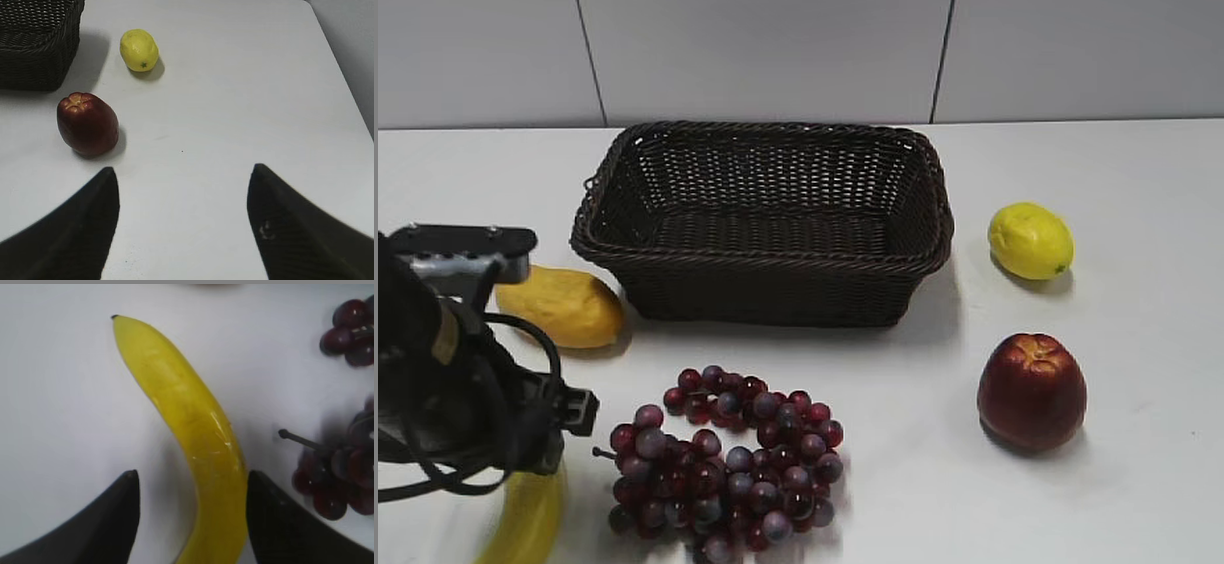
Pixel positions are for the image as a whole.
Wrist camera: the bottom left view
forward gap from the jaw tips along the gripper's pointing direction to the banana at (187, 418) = 25 mm
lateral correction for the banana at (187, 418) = Left: 3 mm
